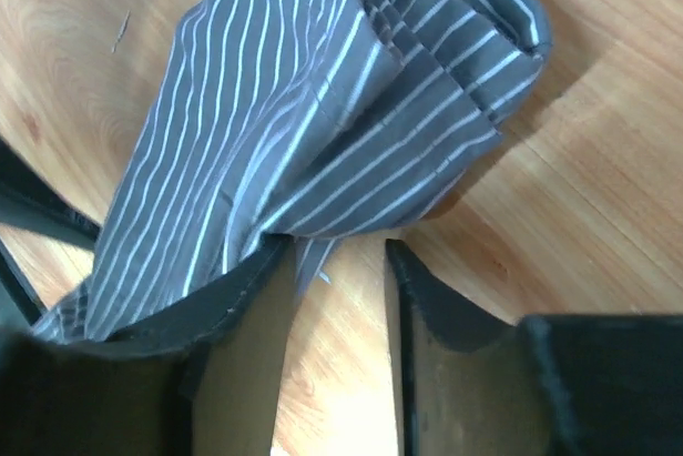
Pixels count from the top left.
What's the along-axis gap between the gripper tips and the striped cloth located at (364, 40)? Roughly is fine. 1 centimetre
